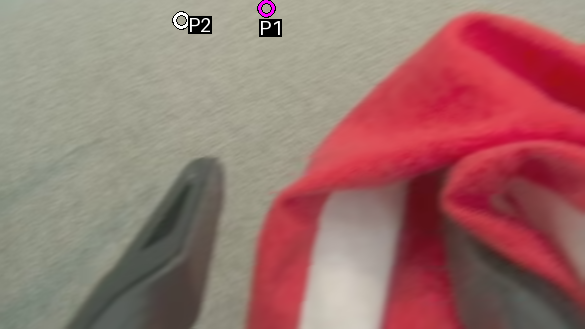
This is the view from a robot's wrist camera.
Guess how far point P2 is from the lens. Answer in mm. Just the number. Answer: 350
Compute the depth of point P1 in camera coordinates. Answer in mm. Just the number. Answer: 347
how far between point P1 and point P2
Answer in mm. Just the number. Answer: 55
